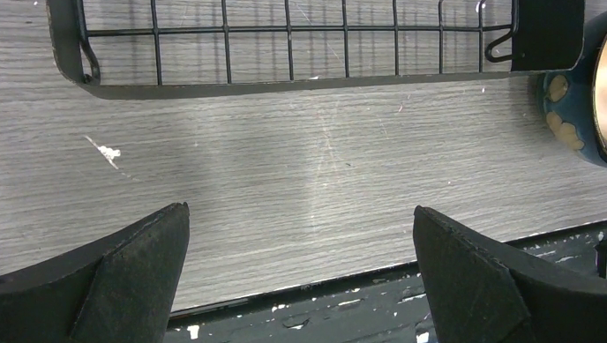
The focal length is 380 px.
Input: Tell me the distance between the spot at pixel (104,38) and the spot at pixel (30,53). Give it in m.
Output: ~0.04 m
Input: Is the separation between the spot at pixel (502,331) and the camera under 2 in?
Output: Nope
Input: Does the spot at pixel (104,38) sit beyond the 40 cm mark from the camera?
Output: Nope
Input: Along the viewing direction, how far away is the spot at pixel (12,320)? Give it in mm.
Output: ~61 mm
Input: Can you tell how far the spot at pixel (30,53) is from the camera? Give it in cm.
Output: ~19 cm
